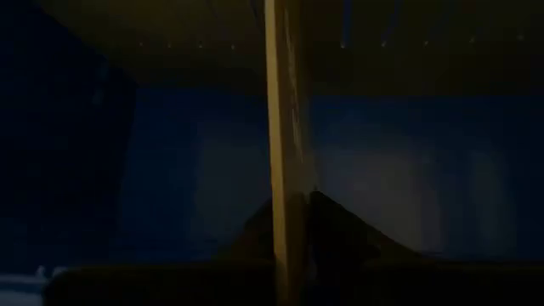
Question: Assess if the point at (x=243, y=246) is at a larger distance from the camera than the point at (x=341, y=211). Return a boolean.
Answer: false

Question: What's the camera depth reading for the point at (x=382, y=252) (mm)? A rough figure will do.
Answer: About 60 millimetres.

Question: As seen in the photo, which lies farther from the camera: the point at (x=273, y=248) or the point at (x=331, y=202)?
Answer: The point at (x=331, y=202).

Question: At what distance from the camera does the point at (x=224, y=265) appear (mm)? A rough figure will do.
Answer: Approximately 35 millimetres.

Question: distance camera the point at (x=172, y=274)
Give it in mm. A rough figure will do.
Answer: 34 millimetres.

